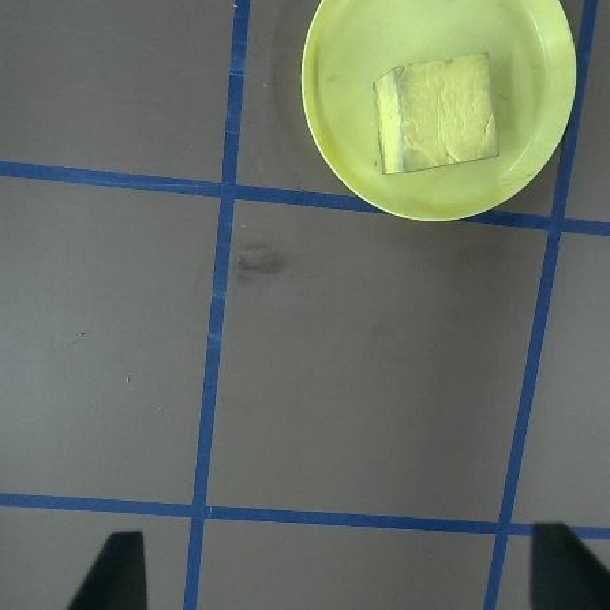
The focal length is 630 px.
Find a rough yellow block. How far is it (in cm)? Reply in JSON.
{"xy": [436, 116], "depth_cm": 37.5}
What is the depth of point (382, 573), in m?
0.49
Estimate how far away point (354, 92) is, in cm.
42.5
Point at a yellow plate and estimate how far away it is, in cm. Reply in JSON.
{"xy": [374, 26], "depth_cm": 41.9}
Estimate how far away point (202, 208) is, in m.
0.43
